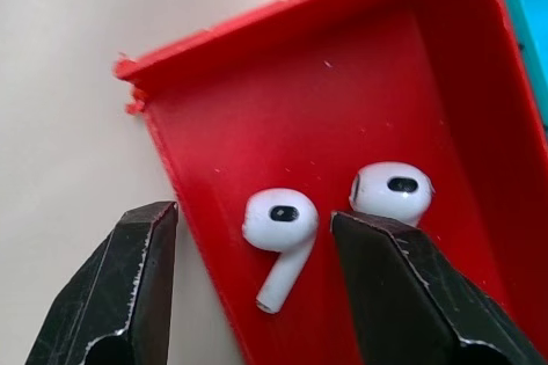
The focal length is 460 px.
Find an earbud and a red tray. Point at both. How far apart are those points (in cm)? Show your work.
Earbud: at (280, 220), depth ≈ 10.4 cm
Red tray: at (388, 61), depth ≈ 11.1 cm
Offset across the image ≈ 4.7 cm
Depth offset = 11.1 − 10.4 = 0.7 cm
Total distance = √(offset across the image² + depth offset²) = √(4.7² + 0.7²) = 4.8 cm
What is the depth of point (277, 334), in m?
0.115
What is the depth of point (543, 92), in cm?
8.5
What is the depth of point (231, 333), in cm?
11.6
